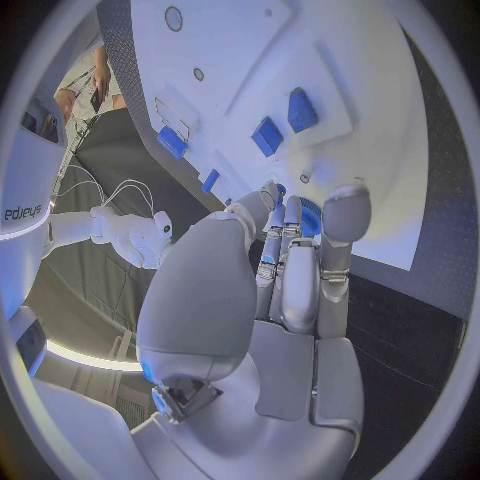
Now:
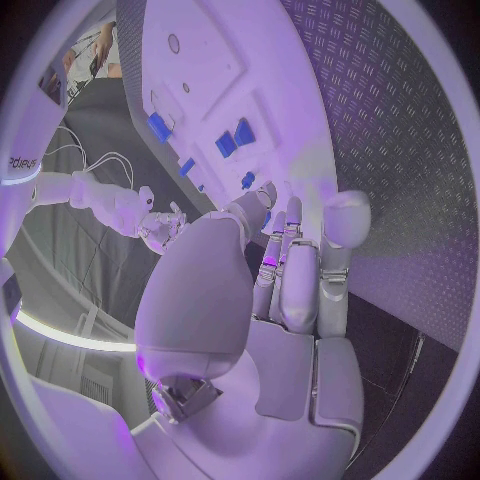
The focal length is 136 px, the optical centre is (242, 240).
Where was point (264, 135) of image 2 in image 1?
[334, 110]
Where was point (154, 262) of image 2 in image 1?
hidden
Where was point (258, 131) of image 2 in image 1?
[323, 106]
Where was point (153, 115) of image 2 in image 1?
[163, 130]
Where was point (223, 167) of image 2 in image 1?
[257, 172]
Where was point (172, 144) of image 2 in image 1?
[189, 159]
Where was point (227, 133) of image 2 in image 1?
[268, 120]
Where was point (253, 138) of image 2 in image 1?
[315, 118]
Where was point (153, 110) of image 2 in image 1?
[162, 124]
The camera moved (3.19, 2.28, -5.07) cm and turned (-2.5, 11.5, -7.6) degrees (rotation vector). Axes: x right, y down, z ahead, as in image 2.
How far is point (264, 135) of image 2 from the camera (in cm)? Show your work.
Match in image 1: (334, 110)
Lens distortion: too large to triangulate
Depth ≈ 11.9 cm
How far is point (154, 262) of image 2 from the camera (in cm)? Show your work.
Match in image 1: hidden, so can't triangulate
Depth ≈ 107.4 cm
